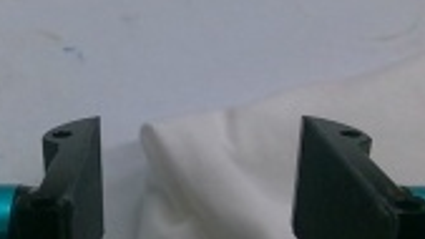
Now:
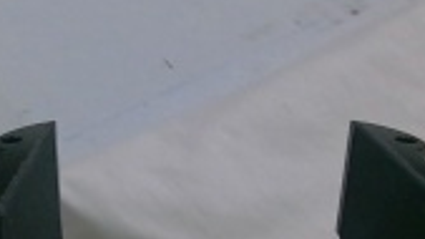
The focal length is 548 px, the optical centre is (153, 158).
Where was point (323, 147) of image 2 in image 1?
out of view
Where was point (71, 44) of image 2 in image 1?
[232, 155]
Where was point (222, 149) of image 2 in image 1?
out of view
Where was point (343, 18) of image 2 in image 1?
out of view
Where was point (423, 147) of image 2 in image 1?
on the gripper
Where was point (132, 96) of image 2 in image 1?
out of view
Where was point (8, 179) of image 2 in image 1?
on the gripper
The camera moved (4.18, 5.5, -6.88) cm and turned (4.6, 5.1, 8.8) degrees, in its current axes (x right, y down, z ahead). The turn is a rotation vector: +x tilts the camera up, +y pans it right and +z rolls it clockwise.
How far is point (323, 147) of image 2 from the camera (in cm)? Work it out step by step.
In image 1: out of view, so can't triangulate
Depth: about 19.9 cm
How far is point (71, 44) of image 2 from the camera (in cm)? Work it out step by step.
In image 1: (232, 155)
Lens distortion: small
With the camera's turn undone = (232, 155) rotated by (-4.6, -5.1, -8.8) degrees = (185, 190)
Parallax in y = 190 - 44 = 146 px
Pixels from centre = 190 - 158 = 32 px
Depth = (focal length * move down - pixels from centre * move ahead) / parallax = (548 * 5.5 - 32 * (-6.88)) / 146 = (3014 - (-220.16)) / 146 = 3234.16 / 146 = 22.2 cm
